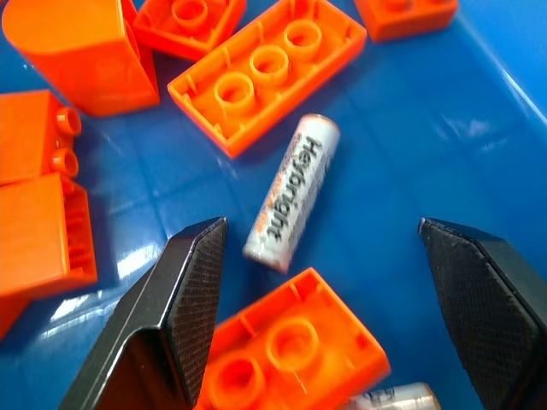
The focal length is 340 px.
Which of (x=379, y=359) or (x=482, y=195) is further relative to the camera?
(x=482, y=195)

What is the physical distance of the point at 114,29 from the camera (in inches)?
3.77

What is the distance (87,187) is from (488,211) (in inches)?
5.24

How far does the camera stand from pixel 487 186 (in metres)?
0.110

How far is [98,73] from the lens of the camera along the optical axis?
0.105m

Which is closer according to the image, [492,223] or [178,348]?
[178,348]

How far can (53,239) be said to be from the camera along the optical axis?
8.9cm

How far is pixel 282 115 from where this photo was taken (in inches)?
4.50

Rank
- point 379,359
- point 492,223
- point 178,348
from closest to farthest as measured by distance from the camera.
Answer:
point 178,348
point 379,359
point 492,223

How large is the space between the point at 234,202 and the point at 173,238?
36 millimetres

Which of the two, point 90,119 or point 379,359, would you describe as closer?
point 379,359

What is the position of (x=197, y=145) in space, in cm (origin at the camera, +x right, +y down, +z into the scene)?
(-2.5, -2.1, 11.8)

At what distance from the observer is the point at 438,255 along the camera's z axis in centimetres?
8.7

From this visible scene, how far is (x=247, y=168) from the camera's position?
0.375 feet

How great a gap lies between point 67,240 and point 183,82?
0.060 m

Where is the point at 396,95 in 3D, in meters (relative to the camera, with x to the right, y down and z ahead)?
(0.046, -0.040, 0.122)

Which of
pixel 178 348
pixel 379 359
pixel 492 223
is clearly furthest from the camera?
pixel 492 223

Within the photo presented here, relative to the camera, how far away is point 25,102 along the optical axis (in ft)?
0.344

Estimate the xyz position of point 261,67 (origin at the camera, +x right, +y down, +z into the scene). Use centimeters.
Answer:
(-0.3, -4.6, 11.4)

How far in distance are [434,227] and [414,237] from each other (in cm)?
1.6

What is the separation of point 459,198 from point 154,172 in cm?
10.2

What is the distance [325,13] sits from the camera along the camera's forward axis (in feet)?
0.385

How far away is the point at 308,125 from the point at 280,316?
0.190 ft
